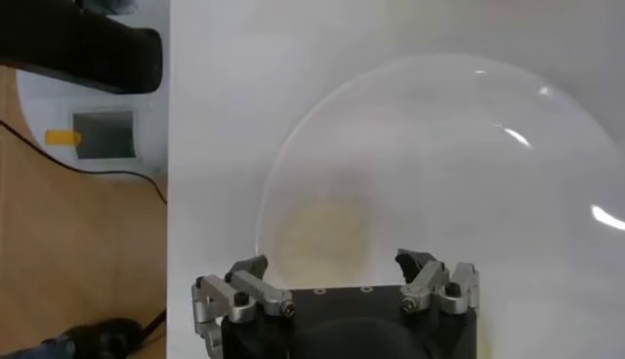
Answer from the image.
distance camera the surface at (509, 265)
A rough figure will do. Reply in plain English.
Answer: 281 mm or so.
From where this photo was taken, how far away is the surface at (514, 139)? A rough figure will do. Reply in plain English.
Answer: It's roughly 280 mm from the lens.
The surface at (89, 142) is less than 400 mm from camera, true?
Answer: nope
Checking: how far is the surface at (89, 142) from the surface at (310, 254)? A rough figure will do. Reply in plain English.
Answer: ~850 mm
